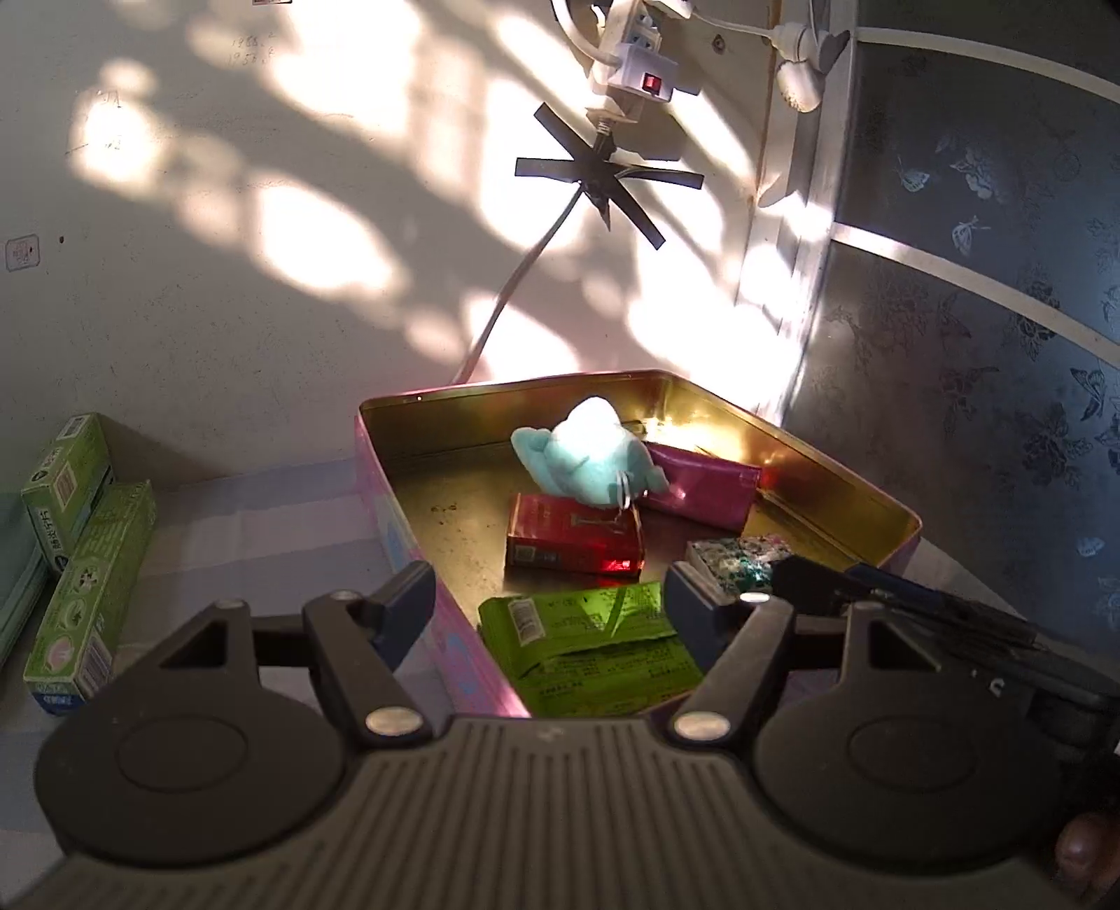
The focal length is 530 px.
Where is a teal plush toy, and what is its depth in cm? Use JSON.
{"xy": [589, 459], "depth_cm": 32.1}
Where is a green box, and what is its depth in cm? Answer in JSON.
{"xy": [106, 573], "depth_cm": 22.4}
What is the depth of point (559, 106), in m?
0.394
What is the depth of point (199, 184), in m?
0.279
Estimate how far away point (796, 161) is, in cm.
51.2
